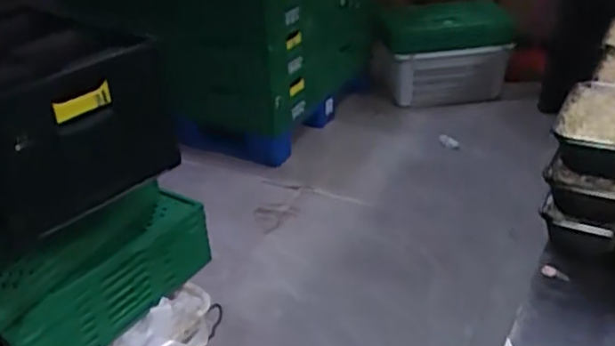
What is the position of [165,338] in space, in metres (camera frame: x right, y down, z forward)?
(-0.359, 0.417, 1.579)

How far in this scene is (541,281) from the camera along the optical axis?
910 mm

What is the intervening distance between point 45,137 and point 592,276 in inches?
35.82

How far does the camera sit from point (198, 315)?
1.623 meters

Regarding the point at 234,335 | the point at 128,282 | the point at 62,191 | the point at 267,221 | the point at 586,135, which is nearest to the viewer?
the point at 586,135

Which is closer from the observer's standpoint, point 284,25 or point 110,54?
point 110,54

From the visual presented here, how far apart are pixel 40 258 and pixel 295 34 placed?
4.620ft

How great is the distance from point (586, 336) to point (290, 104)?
2030 mm

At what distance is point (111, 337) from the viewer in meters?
1.545

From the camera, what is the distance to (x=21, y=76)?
1227 millimetres

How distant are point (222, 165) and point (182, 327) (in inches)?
50.57

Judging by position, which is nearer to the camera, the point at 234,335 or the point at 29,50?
the point at 29,50

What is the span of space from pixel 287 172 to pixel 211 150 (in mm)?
365

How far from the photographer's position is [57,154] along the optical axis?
1.104m

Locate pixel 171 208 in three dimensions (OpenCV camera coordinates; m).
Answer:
(-0.355, 0.093, 1.636)

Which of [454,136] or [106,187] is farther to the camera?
[454,136]

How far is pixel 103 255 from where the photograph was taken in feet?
5.050

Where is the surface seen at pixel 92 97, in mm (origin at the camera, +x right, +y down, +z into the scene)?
(-393, -138, 1134)

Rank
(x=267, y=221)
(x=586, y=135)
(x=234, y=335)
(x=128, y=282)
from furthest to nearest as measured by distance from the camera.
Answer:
(x=267, y=221) > (x=234, y=335) > (x=128, y=282) > (x=586, y=135)

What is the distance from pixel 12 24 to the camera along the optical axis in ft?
4.589

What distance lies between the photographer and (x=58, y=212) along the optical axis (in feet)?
3.704

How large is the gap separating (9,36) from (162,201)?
54.2cm

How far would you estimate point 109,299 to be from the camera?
149.2 cm
